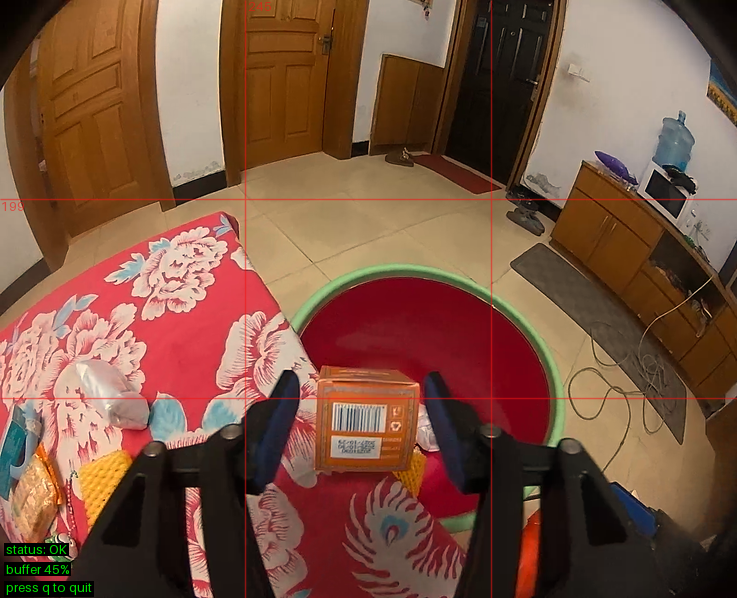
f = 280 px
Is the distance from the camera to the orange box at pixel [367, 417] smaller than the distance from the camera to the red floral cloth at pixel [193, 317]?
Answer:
Yes
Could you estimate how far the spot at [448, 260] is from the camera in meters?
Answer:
1.205 m
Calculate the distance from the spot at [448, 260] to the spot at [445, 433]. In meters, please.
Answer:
1.196 m
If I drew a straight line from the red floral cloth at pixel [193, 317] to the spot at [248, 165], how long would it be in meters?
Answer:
1.941 m
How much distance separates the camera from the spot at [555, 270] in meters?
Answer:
1.275 m
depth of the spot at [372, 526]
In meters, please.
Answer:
0.119 m
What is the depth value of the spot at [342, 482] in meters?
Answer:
0.136 m
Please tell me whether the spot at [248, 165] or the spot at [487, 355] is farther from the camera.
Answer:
The spot at [248, 165]
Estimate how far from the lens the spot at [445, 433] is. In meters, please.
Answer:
0.084 m
